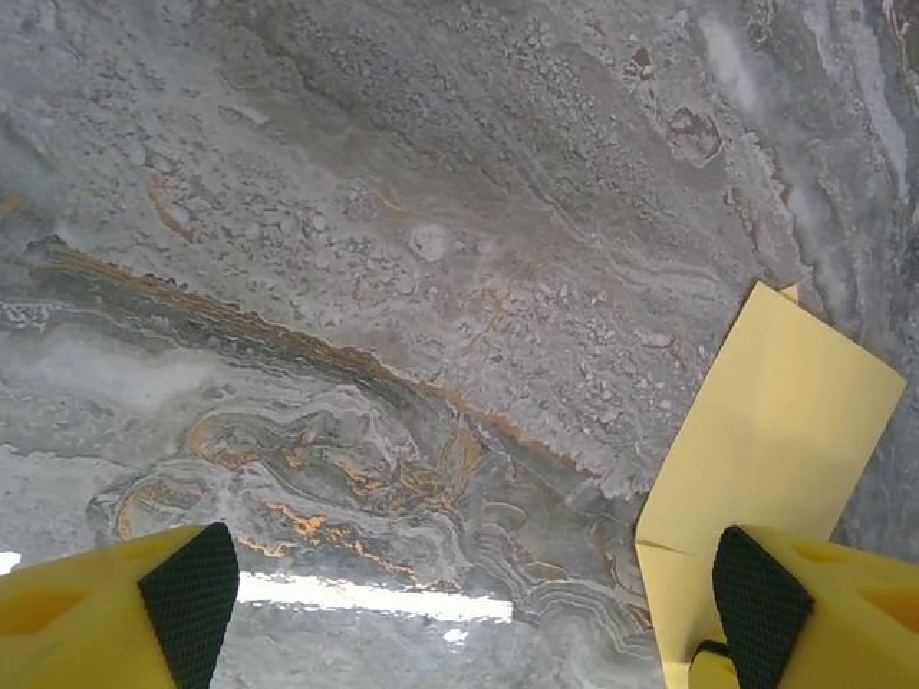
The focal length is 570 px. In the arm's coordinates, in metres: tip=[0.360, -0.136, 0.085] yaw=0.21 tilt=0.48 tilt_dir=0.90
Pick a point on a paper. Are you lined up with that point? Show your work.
Paper: at (793, 408)
Where the gripper would land: (380, 436)
Gap right in the image ≈ 0.160 m
Gap up in the image ≈ -0.008 m (as if seen from straight overhead; perspective puts the point's pixel above the landing spot)
Image right, in the arm's axes = (cos(yaw), sin(yaw)) = (cos(0.21), sin(0.21)) = (0.978, 0.208)
Image up, in the arm's axes = (-sin(yaw), cos(yaw)) = (-0.208, 0.978)
Move = gap right × image right + gap up × image up = 0.160 × (0.978, 0.208) + (-0.008) × (-0.208, 0.978) = (0.158, 0.025) m
Target = tip + move = (0.360, -0.136) + (0.158, 0.025) = (0.518, -0.111) m
Length of the move = √(0.158² + 0.025²) = 0.160 m
Lined up (within 0.02 m)? 0.160 ≥ 0.02, so no
